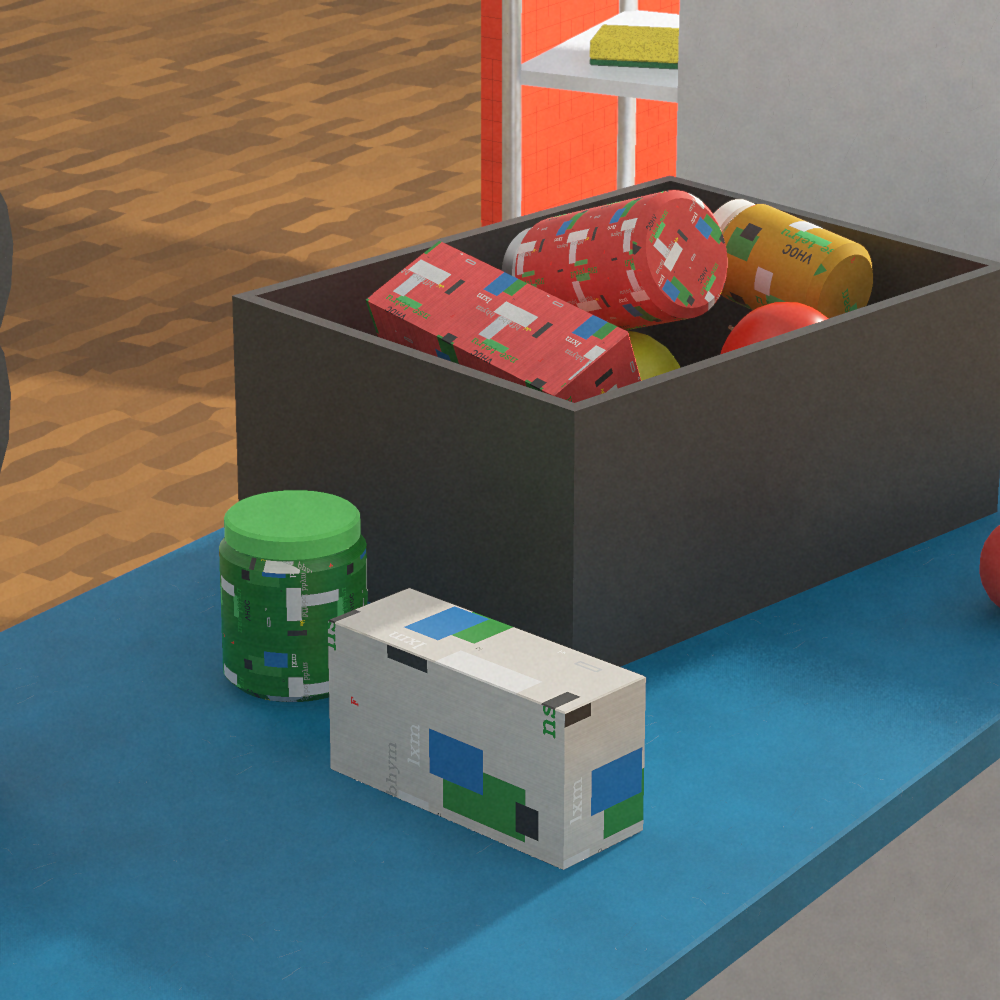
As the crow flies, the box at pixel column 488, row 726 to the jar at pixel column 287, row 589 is 20 cm.
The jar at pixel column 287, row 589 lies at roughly 188 cm from the camera.
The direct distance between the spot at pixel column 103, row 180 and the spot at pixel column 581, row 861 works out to 362 cm.
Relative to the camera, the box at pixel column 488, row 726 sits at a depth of 173 cm.
